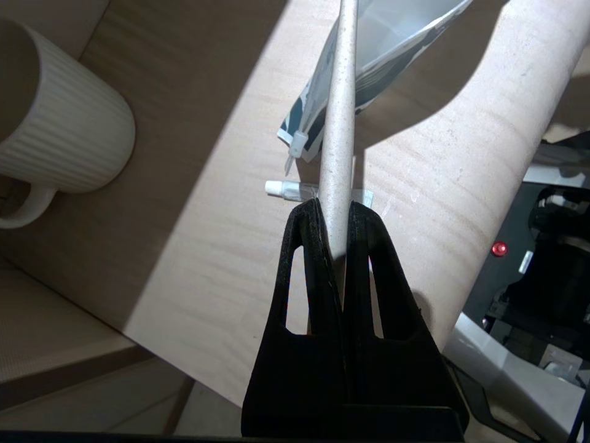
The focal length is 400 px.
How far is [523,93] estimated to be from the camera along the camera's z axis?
26.4 cm

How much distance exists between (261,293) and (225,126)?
12.7 centimetres

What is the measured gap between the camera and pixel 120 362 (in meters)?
0.276

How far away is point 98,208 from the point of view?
0.313 m

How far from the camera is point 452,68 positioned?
273mm

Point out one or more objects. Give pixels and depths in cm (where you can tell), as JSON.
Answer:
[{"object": "zip slider", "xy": [298, 143]}, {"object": "small white tube", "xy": [289, 189], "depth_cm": 27.4}, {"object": "printed bag", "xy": [372, 61]}]

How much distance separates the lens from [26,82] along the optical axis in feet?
0.823

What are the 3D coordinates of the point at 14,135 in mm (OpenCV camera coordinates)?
(-155, -48, 222)

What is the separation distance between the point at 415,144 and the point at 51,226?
0.938 ft

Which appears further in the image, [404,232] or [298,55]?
[298,55]

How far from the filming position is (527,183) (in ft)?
2.406

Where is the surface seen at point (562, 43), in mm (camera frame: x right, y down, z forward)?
(180, -119, 266)

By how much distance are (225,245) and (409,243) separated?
0.128m

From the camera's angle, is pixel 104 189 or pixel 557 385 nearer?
pixel 104 189

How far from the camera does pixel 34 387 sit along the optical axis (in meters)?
0.206

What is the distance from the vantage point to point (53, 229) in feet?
1.045

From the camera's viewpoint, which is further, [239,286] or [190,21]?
[190,21]

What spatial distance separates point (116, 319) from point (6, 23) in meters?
0.203
